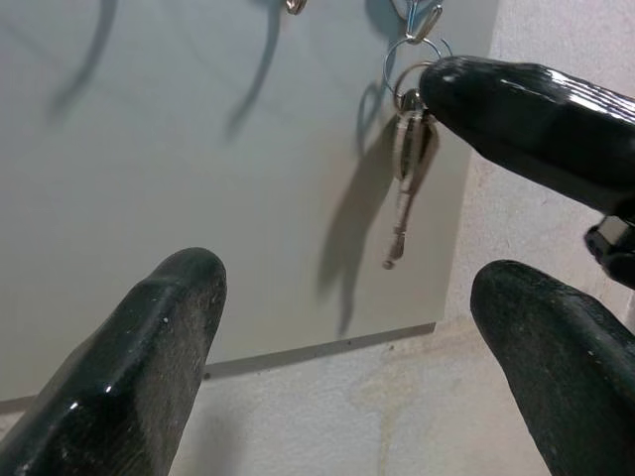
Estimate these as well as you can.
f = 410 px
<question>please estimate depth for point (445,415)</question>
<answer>~30.7cm.</answer>
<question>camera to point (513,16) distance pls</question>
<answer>~22.6cm.</answer>
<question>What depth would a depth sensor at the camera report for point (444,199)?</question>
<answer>~23.8cm.</answer>
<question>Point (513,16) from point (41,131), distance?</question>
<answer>~24.1cm.</answer>
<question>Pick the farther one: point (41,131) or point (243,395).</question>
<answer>Point (243,395).</answer>
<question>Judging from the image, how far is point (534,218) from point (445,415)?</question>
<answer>~16.1cm.</answer>
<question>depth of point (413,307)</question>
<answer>~25.5cm.</answer>
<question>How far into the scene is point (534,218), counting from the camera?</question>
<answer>~28.7cm.</answer>
